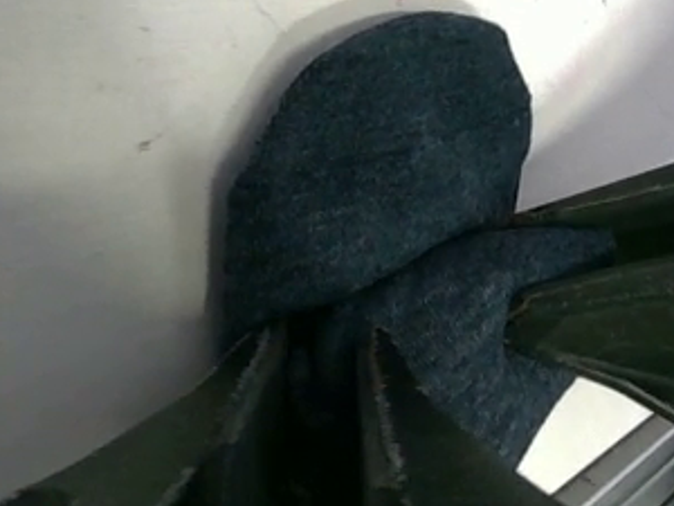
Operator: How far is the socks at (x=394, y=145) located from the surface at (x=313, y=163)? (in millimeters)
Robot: Roughly 20 mm in a straight line.
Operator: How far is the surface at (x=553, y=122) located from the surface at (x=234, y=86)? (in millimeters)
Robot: Roughly 99 mm in a straight line.
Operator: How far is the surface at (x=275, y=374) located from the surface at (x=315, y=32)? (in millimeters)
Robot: Roughly 56 mm in a straight line.
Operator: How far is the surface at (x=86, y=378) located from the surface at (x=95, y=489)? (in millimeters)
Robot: Roughly 56 mm in a straight line.
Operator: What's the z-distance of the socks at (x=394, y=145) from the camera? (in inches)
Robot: 5.9 in or so.
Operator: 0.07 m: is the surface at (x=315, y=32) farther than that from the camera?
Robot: Yes.
